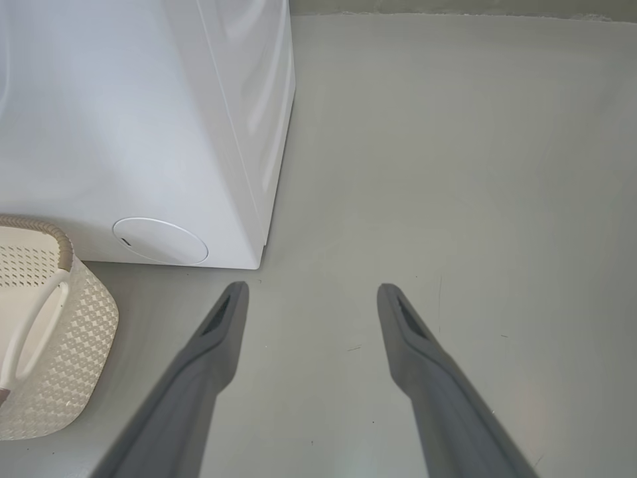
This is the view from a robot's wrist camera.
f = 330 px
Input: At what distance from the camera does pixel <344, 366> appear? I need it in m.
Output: 0.362 m
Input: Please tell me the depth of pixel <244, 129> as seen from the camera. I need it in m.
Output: 0.320 m
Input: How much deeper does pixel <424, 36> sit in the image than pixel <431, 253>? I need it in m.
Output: 0.301 m
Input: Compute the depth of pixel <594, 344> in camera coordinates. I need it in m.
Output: 0.362 m
